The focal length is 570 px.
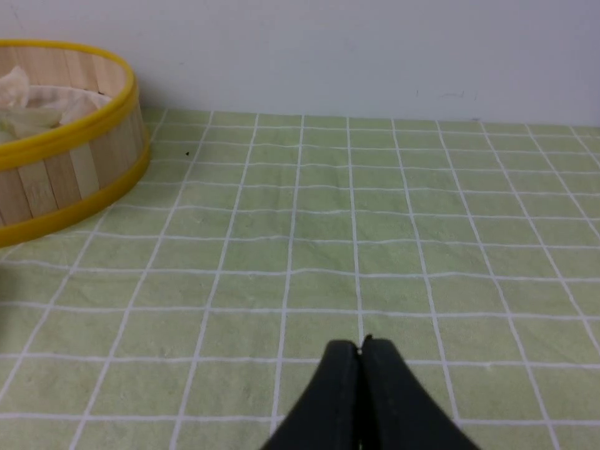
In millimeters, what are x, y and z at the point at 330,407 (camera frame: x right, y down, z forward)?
(5, 28, 86)

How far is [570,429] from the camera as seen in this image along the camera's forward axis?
284 millimetres

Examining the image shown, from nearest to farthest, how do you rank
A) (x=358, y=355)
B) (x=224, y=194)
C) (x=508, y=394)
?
1. (x=358, y=355)
2. (x=508, y=394)
3. (x=224, y=194)

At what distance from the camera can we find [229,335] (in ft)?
1.12

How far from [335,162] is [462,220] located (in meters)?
0.14

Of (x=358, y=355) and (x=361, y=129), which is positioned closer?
(x=358, y=355)

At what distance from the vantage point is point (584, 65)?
56.8 cm

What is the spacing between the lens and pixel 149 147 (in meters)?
0.53

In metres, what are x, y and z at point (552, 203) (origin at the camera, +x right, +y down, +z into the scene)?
(0.216, -0.019, 0.473)

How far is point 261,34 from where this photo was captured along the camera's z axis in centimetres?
57.4

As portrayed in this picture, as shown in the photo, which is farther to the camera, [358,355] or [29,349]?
[29,349]

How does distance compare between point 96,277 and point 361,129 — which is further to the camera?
point 361,129

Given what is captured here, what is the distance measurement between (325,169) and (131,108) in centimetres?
17.1

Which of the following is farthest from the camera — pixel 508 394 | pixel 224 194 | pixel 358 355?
pixel 224 194

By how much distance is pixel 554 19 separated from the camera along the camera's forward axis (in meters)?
0.54

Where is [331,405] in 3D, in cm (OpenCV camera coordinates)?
(0.5, 2.8, 8.7)

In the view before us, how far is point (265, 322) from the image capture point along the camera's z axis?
1.150ft

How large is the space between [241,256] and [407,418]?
0.33m

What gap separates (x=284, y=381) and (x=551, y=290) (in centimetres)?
19.7

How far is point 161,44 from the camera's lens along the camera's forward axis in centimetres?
58.7

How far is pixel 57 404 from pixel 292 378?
0.398ft

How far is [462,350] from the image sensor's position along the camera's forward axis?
0.33 meters

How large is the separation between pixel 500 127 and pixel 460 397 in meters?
0.39
